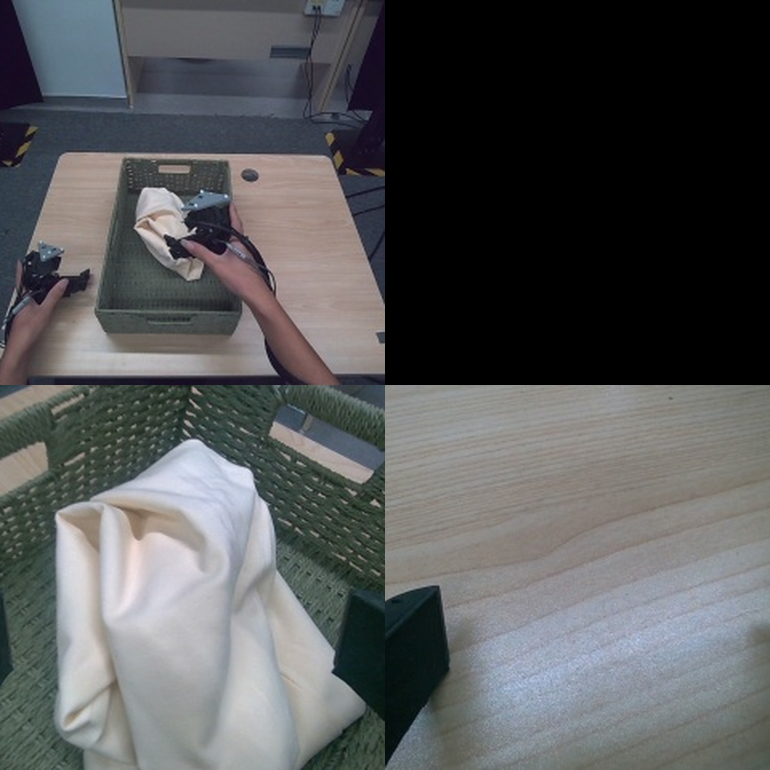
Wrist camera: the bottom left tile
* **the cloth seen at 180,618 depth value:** 15.2 cm
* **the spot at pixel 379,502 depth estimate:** 26.3 cm
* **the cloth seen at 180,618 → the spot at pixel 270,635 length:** 8.3 cm
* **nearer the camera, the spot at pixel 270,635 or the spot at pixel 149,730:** The spot at pixel 149,730
